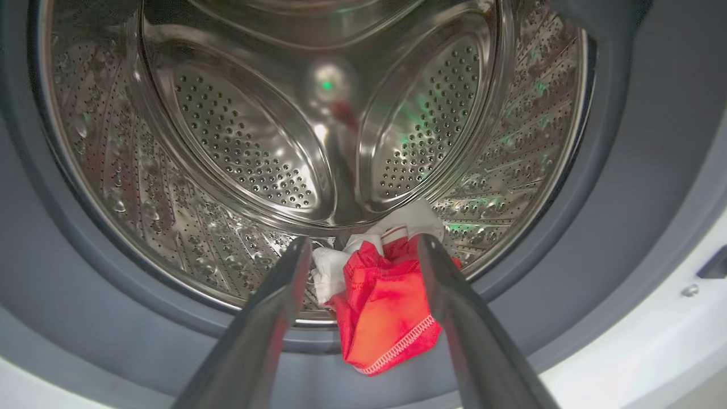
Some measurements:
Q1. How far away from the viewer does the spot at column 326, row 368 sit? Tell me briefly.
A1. I'd say 21.7 centimeters.

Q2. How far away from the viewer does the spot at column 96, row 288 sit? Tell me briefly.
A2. I'd say 16.0 centimeters.

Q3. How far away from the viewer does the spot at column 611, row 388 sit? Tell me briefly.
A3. I'd say 17.1 centimeters.

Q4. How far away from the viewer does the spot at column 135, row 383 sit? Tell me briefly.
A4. I'd say 15.5 centimeters.

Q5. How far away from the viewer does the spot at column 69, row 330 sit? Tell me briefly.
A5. I'd say 13.6 centimeters.

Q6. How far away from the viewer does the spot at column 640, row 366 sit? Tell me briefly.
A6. I'd say 15.9 centimeters.

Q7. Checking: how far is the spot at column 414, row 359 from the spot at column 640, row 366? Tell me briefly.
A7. ~14.3 centimeters

